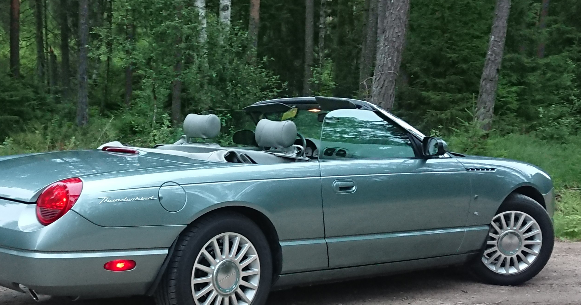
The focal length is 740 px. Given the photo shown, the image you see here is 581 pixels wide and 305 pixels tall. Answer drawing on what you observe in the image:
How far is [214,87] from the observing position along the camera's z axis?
15344mm

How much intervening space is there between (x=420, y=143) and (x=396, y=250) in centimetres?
92

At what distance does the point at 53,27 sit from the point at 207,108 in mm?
29118

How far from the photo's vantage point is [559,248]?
849 cm

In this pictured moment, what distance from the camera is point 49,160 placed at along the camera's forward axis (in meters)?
4.90

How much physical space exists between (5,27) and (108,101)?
10.1 meters

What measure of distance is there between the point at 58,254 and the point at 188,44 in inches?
461

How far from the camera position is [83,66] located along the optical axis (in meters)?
24.4

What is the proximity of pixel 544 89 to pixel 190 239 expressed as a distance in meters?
19.9

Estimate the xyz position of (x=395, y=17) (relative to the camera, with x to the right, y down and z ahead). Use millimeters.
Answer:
(1857, -2381, 13035)

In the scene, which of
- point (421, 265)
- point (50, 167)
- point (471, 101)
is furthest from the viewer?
point (471, 101)

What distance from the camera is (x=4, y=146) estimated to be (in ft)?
49.5

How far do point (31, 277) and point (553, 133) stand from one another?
17744mm

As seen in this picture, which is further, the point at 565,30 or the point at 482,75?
the point at 565,30

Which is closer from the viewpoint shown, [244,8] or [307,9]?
[307,9]

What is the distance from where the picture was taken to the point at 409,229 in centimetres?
562

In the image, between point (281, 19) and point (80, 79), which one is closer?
point (80, 79)

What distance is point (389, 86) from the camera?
1325 cm

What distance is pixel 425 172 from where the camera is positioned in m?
5.77

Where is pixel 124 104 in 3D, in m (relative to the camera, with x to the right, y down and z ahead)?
(-6.74, -1.94, 30.22)

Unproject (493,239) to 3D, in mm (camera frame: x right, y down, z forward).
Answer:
(1723, 737, 6285)

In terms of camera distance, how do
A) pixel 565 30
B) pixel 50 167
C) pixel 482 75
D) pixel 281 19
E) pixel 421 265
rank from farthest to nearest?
pixel 281 19
pixel 565 30
pixel 482 75
pixel 421 265
pixel 50 167

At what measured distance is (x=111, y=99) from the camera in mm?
37069
